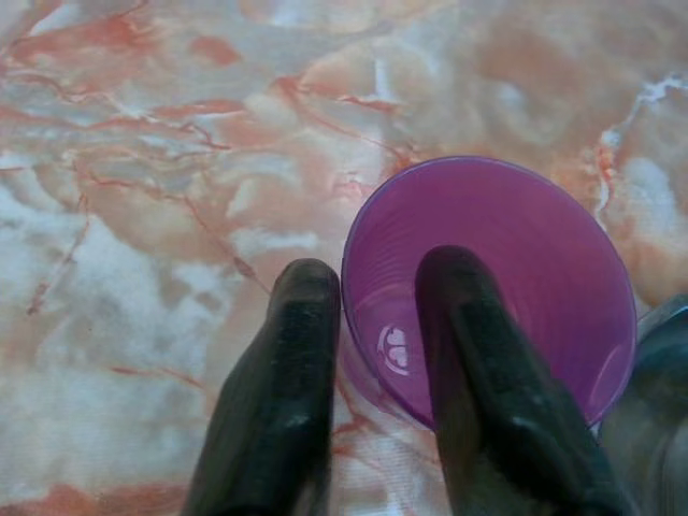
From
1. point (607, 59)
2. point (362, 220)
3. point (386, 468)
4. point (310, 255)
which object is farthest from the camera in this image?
point (607, 59)

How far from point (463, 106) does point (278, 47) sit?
10.9cm

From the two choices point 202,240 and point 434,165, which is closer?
point 434,165

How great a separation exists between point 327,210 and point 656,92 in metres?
0.226

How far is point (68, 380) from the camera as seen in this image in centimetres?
16.3

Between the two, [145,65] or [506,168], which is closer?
[506,168]

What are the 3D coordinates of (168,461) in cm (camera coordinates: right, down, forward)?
(-6.6, 7.4, 15.6)

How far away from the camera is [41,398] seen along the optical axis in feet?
0.523

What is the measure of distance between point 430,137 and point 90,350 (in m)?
0.187

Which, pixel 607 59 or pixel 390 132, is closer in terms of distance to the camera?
pixel 390 132

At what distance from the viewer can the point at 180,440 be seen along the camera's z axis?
16.0 cm

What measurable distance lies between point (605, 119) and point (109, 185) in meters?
0.270

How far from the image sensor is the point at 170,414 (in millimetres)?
163

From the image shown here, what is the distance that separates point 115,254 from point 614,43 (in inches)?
12.68

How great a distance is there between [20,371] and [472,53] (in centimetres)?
27.7

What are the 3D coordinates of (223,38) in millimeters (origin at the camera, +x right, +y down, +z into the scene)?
(-71, -123, 242)

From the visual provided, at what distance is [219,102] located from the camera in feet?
0.733

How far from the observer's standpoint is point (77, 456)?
0.504ft

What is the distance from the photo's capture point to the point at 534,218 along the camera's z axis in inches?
5.02

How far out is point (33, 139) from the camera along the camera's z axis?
0.202m

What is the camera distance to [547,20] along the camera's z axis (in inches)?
11.17

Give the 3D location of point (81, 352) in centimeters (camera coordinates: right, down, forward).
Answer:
(-10.4, 3.7, 16.7)

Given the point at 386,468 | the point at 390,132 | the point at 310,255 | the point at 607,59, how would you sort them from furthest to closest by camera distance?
the point at 607,59, the point at 390,132, the point at 310,255, the point at 386,468
